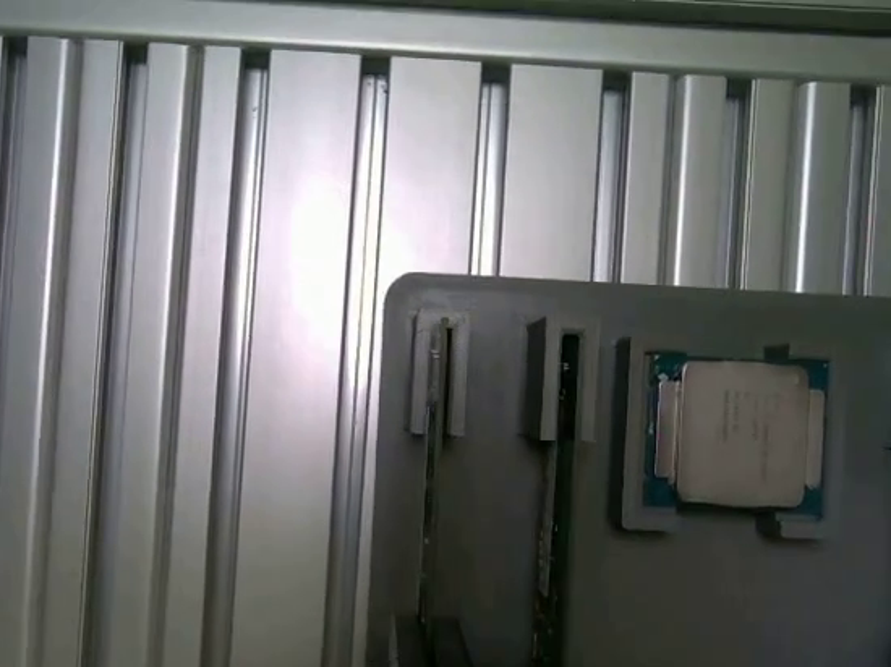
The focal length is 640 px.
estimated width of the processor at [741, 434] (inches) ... 2.0
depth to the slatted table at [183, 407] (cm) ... 20.9
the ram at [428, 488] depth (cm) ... 19.3
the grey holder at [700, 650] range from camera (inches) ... 7.7
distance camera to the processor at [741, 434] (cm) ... 18.4
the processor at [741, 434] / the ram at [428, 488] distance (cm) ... 9.2
